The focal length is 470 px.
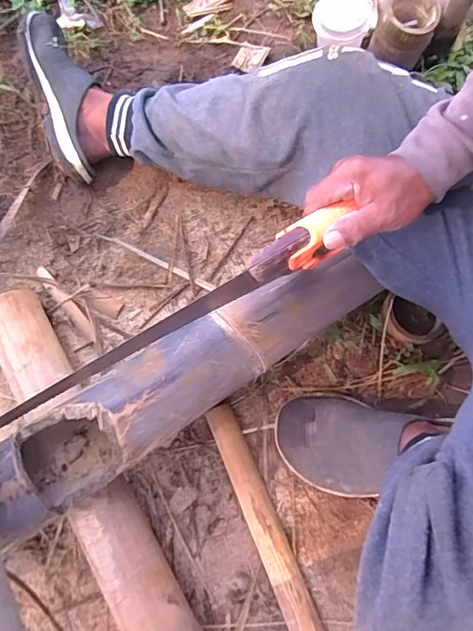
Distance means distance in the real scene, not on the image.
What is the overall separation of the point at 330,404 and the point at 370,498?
0.121m

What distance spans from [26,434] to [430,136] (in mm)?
503

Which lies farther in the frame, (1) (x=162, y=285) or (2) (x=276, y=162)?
(1) (x=162, y=285)

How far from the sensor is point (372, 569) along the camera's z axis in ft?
1.058

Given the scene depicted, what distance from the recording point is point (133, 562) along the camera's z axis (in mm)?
548

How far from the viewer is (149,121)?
63.8cm

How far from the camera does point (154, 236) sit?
705mm

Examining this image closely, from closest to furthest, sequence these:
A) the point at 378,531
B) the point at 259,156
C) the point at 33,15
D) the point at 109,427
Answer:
the point at 378,531
the point at 109,427
the point at 259,156
the point at 33,15

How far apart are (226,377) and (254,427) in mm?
134

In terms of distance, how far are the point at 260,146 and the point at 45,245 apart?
1.206ft

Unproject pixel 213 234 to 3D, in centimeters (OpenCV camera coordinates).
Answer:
(-3.2, -12.8, 69.6)

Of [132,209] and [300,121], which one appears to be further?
[132,209]

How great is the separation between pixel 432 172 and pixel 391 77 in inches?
6.00

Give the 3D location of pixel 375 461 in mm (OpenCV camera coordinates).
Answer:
(158, 158, 548)

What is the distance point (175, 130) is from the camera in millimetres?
620

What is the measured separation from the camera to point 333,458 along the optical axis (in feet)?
1.870

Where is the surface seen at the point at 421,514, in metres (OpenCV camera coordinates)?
(0.105, 0.109, 0.277)

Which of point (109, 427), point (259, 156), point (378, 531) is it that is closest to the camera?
point (378, 531)

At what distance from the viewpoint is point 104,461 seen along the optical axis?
55.8 cm

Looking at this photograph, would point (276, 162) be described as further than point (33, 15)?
No

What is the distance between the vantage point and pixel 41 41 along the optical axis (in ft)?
2.157

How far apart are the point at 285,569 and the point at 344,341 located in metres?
0.275

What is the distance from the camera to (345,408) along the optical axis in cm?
58.1
